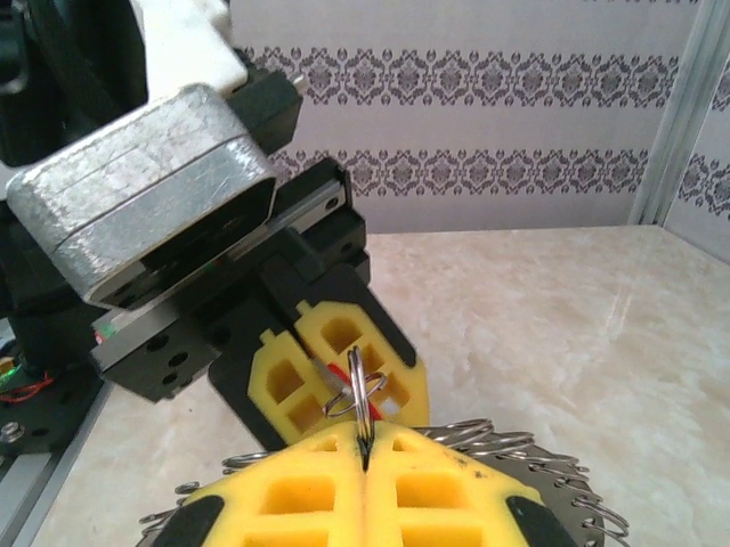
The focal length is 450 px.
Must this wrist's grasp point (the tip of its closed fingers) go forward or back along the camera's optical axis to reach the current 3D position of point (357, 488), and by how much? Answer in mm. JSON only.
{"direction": "back", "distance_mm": 28}

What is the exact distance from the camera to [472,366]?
0.396 meters

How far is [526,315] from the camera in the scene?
0.469m

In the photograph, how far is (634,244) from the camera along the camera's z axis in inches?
24.78

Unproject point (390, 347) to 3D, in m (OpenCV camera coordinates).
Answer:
(0.008, 0.021, 0.139)

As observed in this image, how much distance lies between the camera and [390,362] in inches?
5.42

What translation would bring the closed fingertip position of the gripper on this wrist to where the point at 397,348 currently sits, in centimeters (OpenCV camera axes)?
(0.9, -1.4, 4.7)

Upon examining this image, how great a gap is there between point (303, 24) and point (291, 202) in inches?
19.94

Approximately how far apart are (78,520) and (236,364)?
0.223 m

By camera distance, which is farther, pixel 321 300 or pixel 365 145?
pixel 365 145

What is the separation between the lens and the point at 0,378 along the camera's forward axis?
0.359 m

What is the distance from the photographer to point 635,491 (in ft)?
0.947

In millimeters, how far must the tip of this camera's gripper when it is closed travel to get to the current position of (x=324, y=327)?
49

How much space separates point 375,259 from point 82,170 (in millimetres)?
502

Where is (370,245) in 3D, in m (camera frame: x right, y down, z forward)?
(0.007, -0.044, 0.609)

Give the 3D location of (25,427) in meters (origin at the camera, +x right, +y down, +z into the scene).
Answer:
(-0.242, 0.107, 0.316)

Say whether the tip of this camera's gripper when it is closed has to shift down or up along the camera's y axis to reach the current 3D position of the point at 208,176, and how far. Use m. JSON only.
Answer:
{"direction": "up", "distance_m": 0.054}

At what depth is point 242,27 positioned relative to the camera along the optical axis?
55.3 centimetres

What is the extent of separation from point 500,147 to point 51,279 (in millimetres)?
587

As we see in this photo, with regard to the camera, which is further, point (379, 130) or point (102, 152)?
point (379, 130)

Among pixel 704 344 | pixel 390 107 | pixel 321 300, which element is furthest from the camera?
pixel 390 107

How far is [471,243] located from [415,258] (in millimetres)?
96

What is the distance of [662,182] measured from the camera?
71.0cm

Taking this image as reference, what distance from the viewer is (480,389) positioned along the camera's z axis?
370mm

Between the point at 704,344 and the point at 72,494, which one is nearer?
the point at 72,494

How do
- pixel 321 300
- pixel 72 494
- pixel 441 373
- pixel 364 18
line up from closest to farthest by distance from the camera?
1. pixel 321 300
2. pixel 72 494
3. pixel 441 373
4. pixel 364 18
